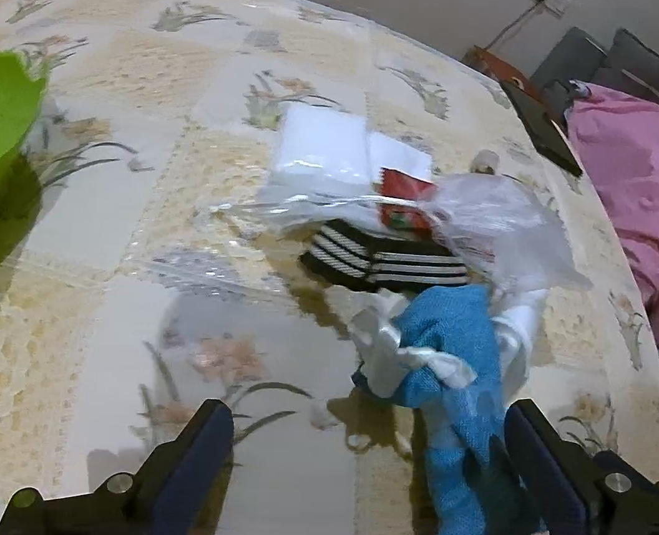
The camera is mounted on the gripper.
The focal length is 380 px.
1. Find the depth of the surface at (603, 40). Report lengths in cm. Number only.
120.5
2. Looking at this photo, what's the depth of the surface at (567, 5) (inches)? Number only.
45.2
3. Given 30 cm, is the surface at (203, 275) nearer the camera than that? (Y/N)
Y
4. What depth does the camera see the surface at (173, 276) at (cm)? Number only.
15.2
